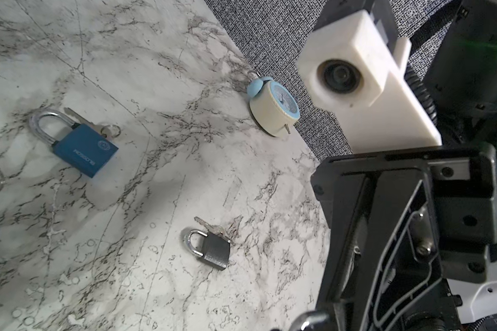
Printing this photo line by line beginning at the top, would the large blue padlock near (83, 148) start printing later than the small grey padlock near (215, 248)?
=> no
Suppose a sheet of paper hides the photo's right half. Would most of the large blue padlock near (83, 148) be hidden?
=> no
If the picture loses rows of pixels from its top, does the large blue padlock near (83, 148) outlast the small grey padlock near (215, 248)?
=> no
